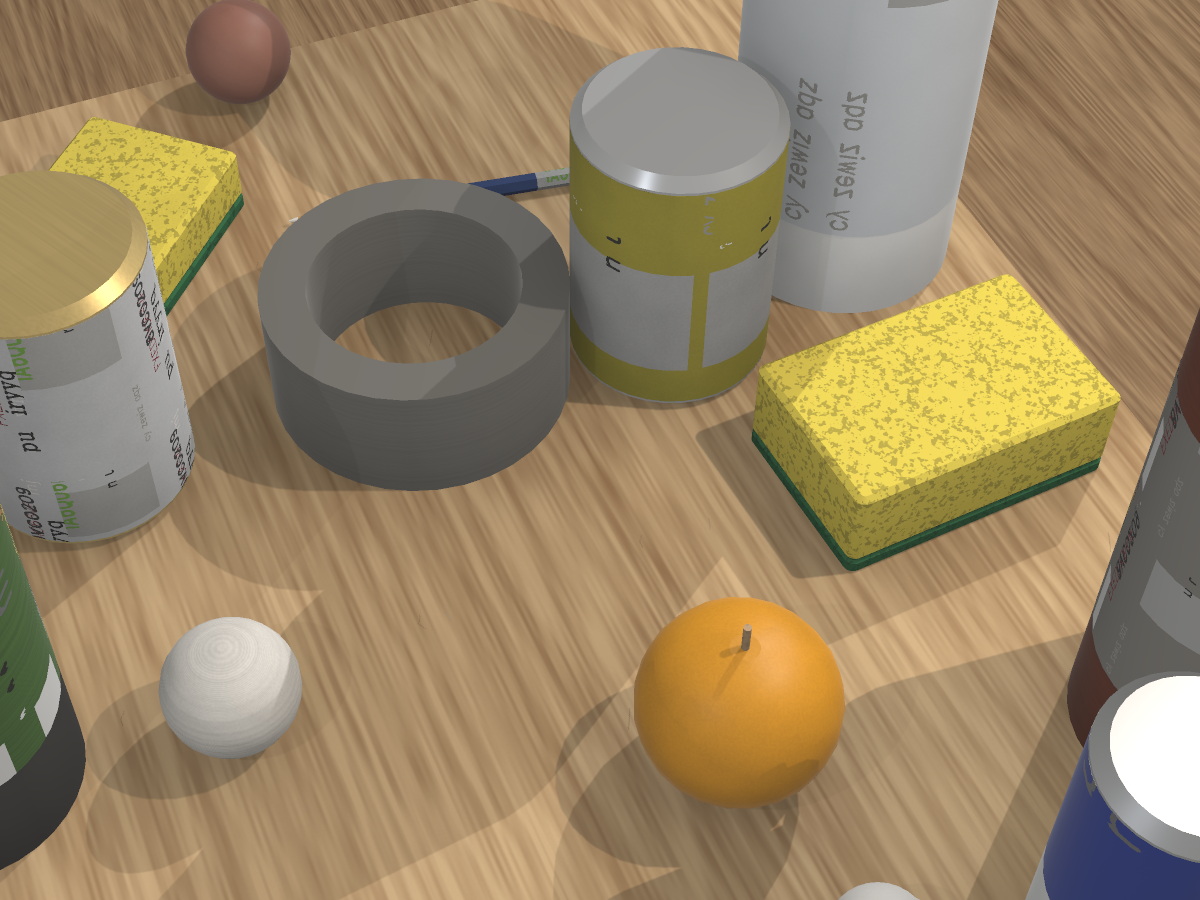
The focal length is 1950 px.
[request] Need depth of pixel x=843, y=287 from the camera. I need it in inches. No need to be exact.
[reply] approximately 29 in
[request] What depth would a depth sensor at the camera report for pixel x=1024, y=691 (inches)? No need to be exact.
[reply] approximately 25 in
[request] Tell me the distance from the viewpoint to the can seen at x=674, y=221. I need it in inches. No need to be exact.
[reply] approximately 25 in
